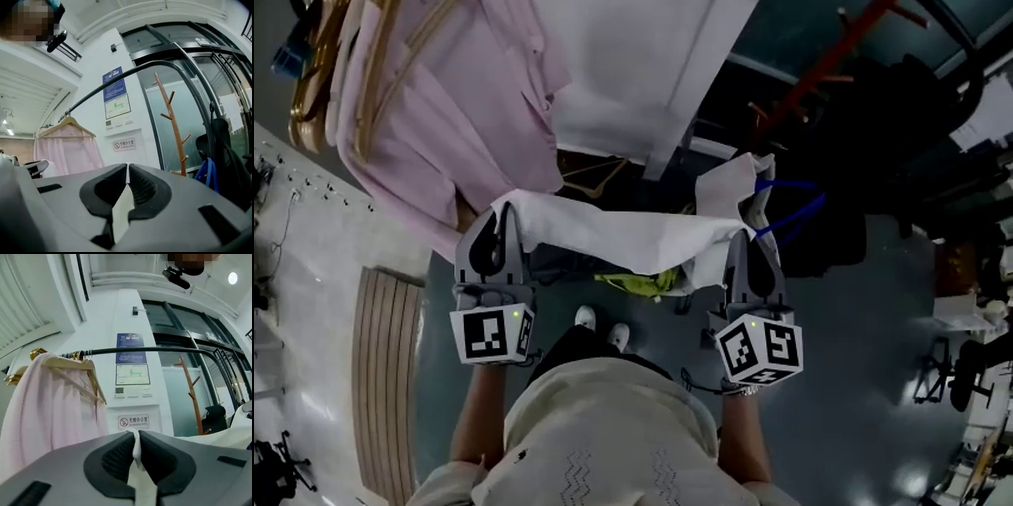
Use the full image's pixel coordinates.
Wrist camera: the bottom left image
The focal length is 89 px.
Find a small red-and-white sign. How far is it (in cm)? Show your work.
Location: (133, 422)
Endpoints: (117, 422), (149, 421)
Apparent size = sqrt((149 - 117)**2 + (422 - 421)**2) = 32 px
True size ~ 25.8 cm
Depth = focal length * true size / apparent size = 89 * 25.8 / 32 = 71.8 cm
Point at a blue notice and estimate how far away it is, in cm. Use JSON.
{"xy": [130, 357], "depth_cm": 85.4}
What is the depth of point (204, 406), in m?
1.150
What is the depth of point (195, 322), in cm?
223.2
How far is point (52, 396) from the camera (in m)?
0.145
